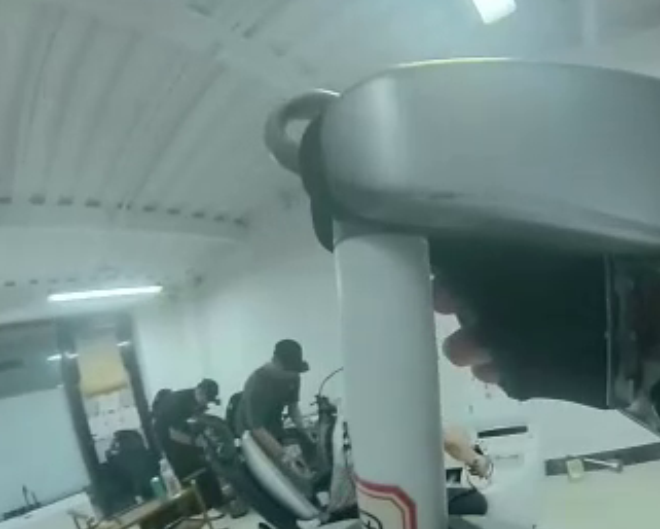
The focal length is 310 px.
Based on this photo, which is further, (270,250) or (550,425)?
(270,250)

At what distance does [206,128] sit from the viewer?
228.7 cm

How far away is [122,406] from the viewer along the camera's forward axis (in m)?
3.463

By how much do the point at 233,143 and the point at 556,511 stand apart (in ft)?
10.797

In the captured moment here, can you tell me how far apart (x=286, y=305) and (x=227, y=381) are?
1.559m

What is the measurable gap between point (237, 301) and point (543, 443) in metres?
3.411

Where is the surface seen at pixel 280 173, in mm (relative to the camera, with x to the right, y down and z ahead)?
(-465, -844, 3032)

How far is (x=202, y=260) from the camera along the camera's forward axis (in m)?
4.246

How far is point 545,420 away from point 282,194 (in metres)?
3.104

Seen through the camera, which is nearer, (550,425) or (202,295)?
(550,425)

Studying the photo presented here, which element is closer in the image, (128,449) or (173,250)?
(128,449)

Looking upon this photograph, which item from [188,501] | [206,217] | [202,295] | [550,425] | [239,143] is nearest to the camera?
[550,425]

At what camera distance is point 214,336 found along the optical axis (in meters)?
4.054

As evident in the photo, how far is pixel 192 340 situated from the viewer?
4369 mm

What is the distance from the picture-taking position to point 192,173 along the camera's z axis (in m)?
2.687

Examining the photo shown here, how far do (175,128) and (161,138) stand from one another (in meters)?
0.141

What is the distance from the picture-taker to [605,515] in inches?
30.21

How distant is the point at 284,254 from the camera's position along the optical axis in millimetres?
3215

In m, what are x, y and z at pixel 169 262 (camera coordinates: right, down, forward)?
(-2.040, -0.091, 3.992)

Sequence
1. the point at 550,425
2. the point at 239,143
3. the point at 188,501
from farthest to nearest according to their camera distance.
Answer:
the point at 239,143 > the point at 188,501 > the point at 550,425

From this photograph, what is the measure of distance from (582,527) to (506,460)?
538mm

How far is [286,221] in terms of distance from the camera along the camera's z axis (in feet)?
10.657

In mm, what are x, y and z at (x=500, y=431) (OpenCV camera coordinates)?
(908, 879, 1327)
